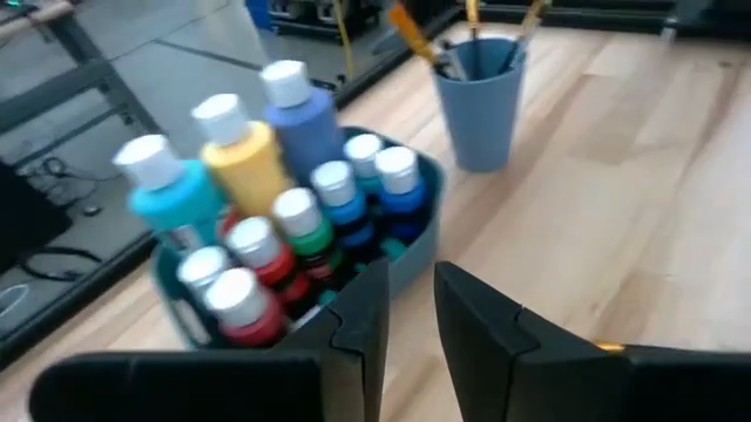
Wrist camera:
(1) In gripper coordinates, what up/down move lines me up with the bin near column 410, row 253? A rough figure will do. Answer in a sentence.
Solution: The up/down offset of the bin near column 410, row 253 from the tool axis, in gripper coordinates, is 7 cm down.
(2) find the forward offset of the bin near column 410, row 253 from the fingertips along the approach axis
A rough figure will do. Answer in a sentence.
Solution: Measured along the approach axis, the fingertips are short of the bin near column 410, row 253 by 15 cm.
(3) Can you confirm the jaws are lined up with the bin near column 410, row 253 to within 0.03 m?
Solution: No
